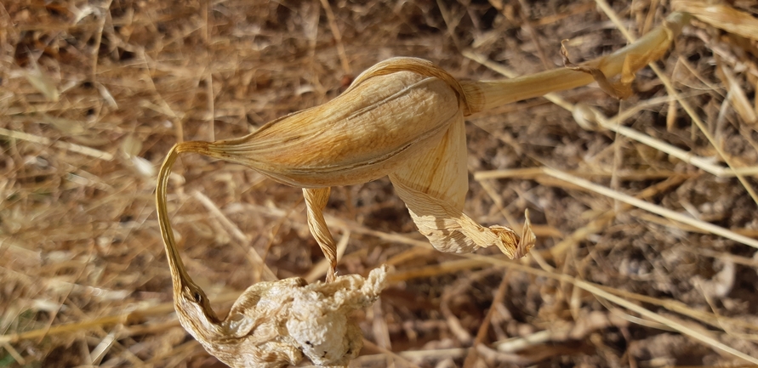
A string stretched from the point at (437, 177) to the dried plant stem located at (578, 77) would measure 31 mm.
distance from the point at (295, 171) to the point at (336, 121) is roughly 8 mm
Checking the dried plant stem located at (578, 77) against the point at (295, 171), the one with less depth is the point at (295, 171).
